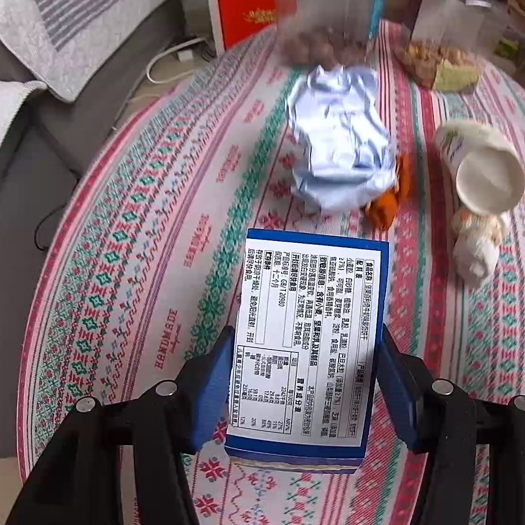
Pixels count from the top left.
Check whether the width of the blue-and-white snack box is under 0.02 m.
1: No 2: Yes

1: No

